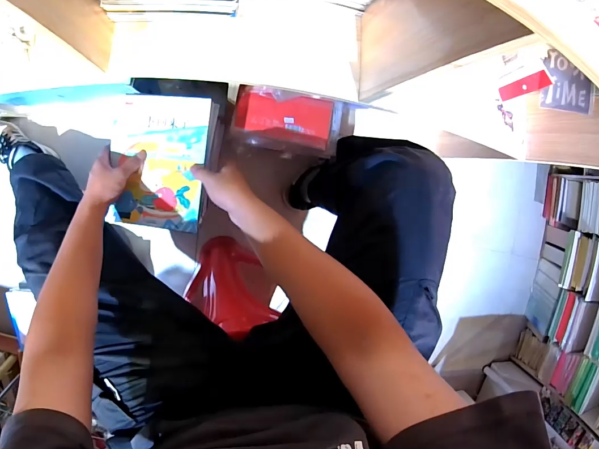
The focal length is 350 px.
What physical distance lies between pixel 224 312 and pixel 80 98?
0.587 meters

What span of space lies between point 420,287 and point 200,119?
422 millimetres

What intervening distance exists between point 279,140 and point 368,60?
303 millimetres

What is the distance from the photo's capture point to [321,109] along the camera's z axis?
0.746m

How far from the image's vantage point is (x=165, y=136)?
54.2cm

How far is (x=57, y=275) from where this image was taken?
0.344 m

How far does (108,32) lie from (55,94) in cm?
33.7

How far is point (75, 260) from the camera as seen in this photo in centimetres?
36.4

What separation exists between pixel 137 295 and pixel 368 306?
0.357m

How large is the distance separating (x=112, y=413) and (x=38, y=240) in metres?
0.344

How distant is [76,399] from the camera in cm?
26.4

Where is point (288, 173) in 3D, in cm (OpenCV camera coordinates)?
(-2.9, -14.6, 100.2)

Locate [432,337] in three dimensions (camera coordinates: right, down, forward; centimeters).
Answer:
(20.2, 15.5, 46.7)

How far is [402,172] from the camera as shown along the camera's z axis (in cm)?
48.6

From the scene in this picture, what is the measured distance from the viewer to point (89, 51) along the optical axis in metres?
0.352

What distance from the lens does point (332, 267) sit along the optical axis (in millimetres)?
384

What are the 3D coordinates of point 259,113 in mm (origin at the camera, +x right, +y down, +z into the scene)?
(-76, -235, 712)

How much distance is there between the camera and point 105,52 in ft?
1.329
